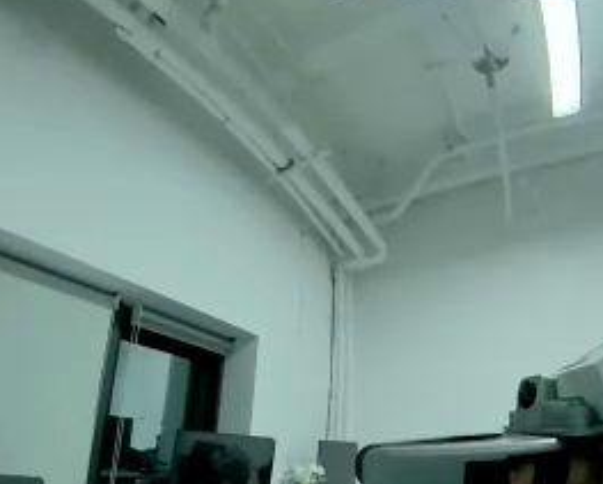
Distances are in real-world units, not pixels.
Q: Now find how far the spot at (x=122, y=475) is from the spot at (x=299, y=466).
A: approx. 86 cm
Q: please estimate depth for the spot at (x=67, y=404)
A: approx. 104 cm
Q: What's the distance to the spot at (x=299, y=466) from the camera position?
A: approx. 130 cm
Q: Guess how far the spot at (x=19, y=329) is from the lens.
A: approx. 97 cm
Q: Determine the additional camera distance of the spot at (x=331, y=322) over the spot at (x=253, y=301).
A: approx. 99 cm
Q: Can you tell how far the spot at (x=131, y=363) is from the camera?
A: approx. 154 cm
Q: How far does the camera sit from the spot at (x=122, y=475)?
A: approx. 124 cm
